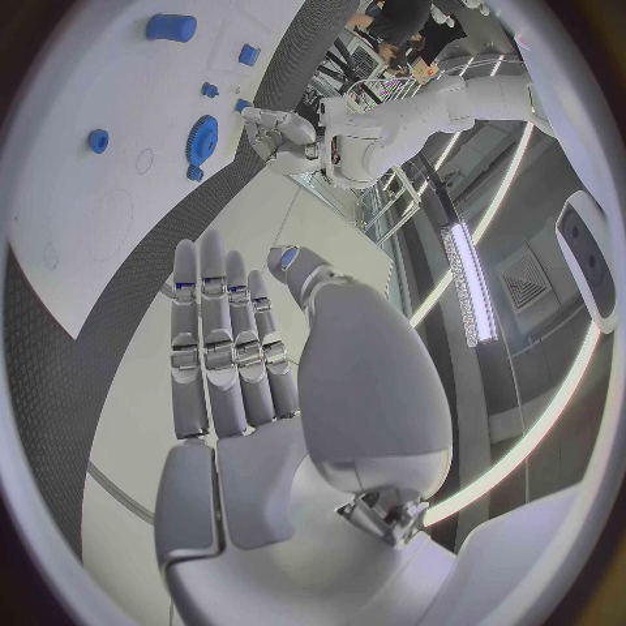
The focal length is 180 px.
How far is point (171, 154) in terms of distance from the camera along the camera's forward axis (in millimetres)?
143

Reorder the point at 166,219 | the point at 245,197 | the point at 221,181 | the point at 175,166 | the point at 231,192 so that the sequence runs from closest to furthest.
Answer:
the point at 175,166, the point at 166,219, the point at 221,181, the point at 231,192, the point at 245,197

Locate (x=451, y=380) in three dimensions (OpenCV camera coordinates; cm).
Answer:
(179.8, 66.7, 170.2)

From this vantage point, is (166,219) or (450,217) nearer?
(166,219)

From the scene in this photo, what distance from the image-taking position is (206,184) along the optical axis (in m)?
0.29

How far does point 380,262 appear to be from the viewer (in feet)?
4.89

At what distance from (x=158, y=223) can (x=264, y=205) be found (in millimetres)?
1232

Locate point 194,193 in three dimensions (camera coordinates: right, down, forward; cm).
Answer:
(-21.1, -18.0, 26.5)

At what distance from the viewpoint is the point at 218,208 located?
419 millimetres

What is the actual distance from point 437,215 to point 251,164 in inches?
114.00

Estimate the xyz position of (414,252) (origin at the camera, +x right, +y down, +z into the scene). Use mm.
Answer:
(1773, -806, 2553)

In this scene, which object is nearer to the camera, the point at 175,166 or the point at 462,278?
the point at 175,166

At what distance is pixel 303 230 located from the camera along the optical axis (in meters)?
1.36

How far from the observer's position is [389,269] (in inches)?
59.14

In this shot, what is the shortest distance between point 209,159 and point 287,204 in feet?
3.87

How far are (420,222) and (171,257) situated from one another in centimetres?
331.1

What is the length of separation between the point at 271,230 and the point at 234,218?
31.6cm

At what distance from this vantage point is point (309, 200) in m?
1.31

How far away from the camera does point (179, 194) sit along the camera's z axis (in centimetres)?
20.9

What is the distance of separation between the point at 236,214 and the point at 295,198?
478mm

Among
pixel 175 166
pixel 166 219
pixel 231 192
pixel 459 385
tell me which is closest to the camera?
pixel 175 166

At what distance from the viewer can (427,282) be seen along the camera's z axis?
2244 millimetres

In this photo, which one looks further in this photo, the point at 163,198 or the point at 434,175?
the point at 434,175
